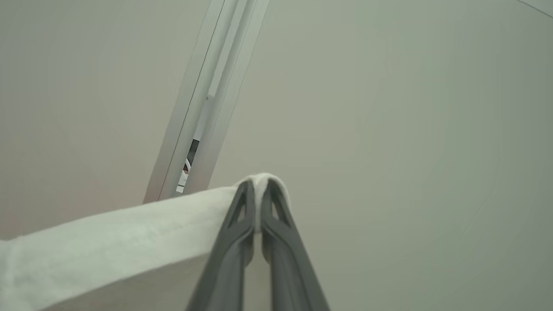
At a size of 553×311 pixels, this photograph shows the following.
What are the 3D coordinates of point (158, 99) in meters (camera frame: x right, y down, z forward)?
(-0.162, -0.078, 0.340)

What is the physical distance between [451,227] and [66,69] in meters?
0.591

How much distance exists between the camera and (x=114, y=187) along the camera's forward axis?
1.073 ft

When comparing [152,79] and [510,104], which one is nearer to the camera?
[152,79]

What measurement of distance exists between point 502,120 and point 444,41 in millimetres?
157

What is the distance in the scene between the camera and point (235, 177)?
36.1 centimetres

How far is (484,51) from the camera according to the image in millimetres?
428

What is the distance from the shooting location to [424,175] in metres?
0.405

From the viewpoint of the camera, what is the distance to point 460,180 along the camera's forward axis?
1.353 feet

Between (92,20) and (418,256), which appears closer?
(92,20)

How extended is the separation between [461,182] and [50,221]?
1.919ft

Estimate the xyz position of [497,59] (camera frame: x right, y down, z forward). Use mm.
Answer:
(360, -158, 431)

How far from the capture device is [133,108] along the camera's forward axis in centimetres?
33.2

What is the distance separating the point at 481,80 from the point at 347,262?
357 millimetres

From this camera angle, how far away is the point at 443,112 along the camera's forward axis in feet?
1.359

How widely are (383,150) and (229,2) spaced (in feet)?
1.028

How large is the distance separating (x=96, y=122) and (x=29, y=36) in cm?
14.8

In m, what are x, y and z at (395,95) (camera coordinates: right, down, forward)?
(0.180, -0.091, 0.403)

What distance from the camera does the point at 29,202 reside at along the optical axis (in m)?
0.301

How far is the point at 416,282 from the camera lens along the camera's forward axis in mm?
391

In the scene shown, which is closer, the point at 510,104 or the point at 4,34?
the point at 4,34
